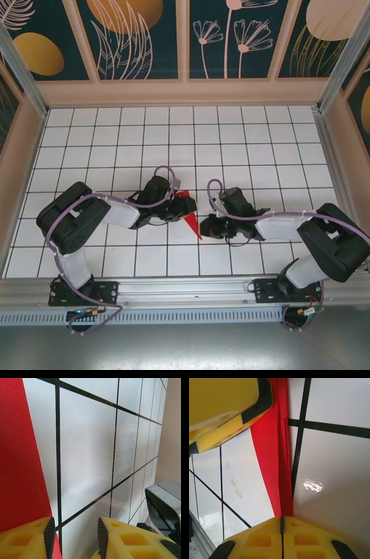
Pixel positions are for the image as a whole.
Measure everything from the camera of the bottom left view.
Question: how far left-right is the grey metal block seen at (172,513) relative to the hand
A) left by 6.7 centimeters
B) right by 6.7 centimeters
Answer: B) right by 6.7 centimeters

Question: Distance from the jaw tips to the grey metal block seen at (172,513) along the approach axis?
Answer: 1.0 centimeters

